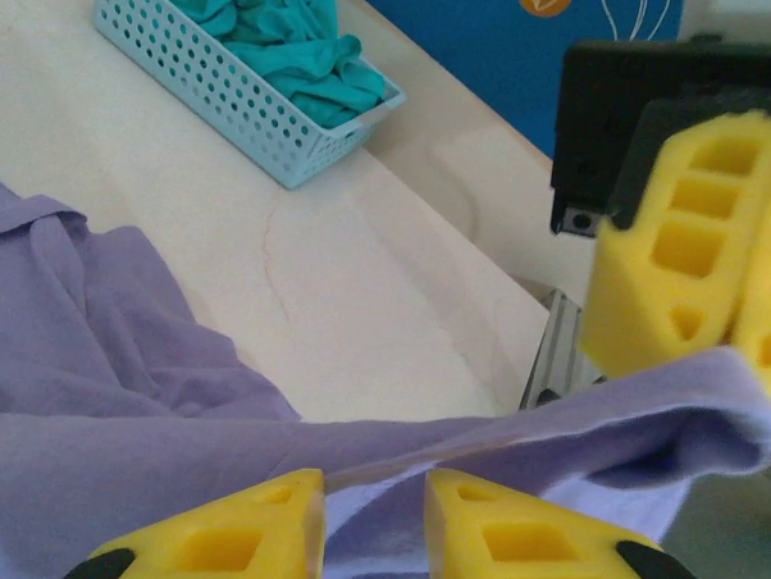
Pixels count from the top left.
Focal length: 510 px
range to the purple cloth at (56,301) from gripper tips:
10 in
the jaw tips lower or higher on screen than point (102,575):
higher
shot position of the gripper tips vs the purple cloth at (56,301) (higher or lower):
lower
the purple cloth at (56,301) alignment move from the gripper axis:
7 in to the left and 2 in down
